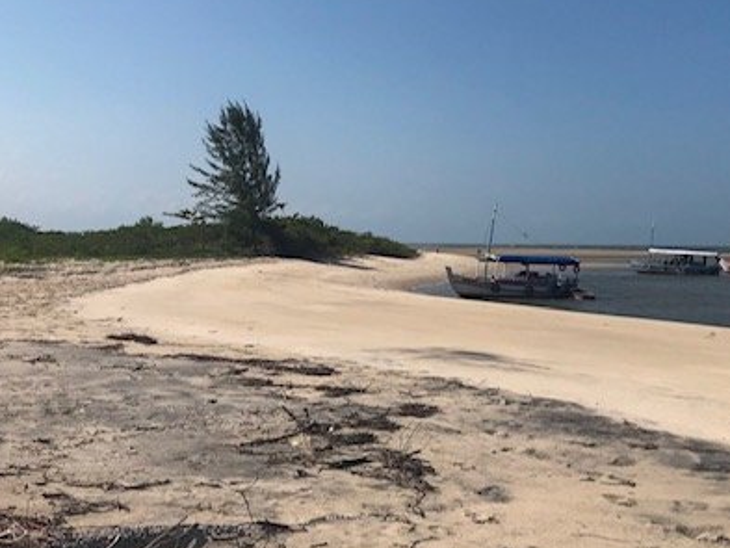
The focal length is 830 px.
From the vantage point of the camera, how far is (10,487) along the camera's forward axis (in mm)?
6327

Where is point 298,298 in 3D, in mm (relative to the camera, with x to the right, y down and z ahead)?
(-2668, 975, 33713)

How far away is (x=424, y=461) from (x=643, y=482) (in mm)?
1989

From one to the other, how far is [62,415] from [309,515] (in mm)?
3911

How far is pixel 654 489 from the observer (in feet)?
23.8

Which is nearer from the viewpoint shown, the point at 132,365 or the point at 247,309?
the point at 132,365

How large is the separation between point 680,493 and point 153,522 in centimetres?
442

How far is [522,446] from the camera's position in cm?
854

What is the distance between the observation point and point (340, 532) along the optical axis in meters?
5.80

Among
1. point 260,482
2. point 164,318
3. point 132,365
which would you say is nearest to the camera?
point 260,482

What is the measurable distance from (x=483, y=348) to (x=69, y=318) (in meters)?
9.85

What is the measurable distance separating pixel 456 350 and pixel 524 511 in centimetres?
1182

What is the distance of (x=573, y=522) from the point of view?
619 cm

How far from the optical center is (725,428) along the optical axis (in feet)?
34.5

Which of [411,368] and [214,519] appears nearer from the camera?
[214,519]

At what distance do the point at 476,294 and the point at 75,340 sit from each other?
3201 cm

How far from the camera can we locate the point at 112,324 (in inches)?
775

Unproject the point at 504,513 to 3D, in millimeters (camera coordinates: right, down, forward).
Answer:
(1061, 1819, 6359)

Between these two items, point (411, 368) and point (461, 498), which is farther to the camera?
point (411, 368)

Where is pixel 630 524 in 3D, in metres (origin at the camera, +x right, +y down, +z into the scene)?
(2.00, 1.88, 6.25)

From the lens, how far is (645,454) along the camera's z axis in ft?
28.2

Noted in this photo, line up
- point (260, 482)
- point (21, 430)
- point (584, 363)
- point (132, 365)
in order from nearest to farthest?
point (260, 482)
point (21, 430)
point (132, 365)
point (584, 363)

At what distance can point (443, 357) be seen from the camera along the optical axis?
16.7 meters
